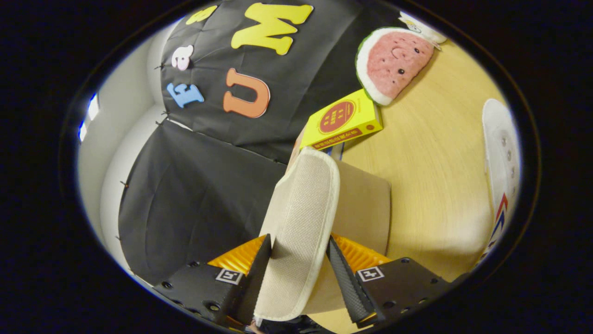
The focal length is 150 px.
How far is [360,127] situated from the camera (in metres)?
0.312

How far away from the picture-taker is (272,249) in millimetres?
120

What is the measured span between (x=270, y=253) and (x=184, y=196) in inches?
42.79

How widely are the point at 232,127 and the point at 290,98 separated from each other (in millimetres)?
501

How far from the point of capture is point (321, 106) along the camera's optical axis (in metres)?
0.649

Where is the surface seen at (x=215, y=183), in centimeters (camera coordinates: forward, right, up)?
(91.6, -59.3, -10.5)

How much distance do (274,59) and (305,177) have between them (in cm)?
67.9

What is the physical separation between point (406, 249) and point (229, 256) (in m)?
0.195

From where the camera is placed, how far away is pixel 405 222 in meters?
0.153

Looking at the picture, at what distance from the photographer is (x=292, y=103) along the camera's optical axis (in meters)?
0.674

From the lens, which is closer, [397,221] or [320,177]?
[320,177]

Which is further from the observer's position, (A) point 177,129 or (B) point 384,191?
(A) point 177,129

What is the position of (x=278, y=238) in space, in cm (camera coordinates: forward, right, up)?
(11.8, -2.0, -6.9)

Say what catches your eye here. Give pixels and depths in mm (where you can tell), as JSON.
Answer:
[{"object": "storage box", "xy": [363, 204], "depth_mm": 168}, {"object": "wooden table", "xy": [431, 153]}, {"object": "watermelon plush toy", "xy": [394, 62]}, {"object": "white shoe", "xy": [502, 162]}, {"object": "yellow book", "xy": [342, 120], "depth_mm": 358}]

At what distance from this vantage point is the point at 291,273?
98mm

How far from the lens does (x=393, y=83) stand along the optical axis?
8.45 inches

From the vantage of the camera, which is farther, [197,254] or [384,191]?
[197,254]

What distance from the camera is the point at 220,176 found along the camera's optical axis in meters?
0.937
